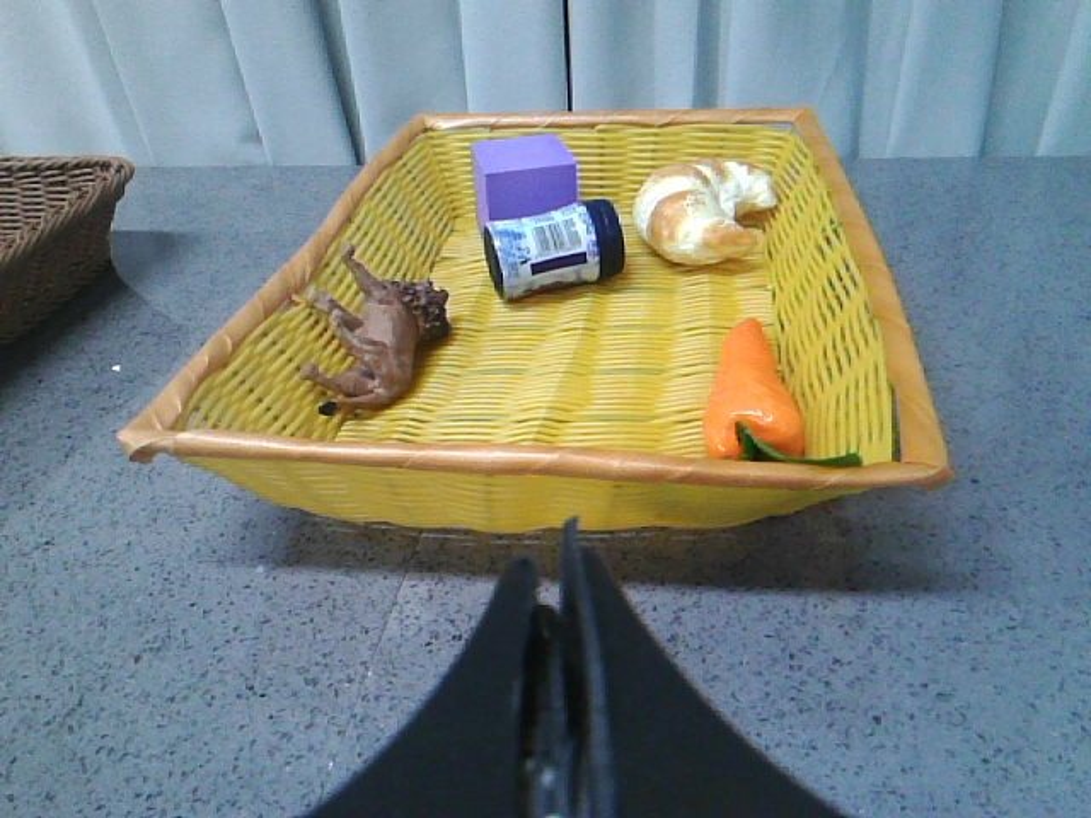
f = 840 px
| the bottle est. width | 43 millimeters |
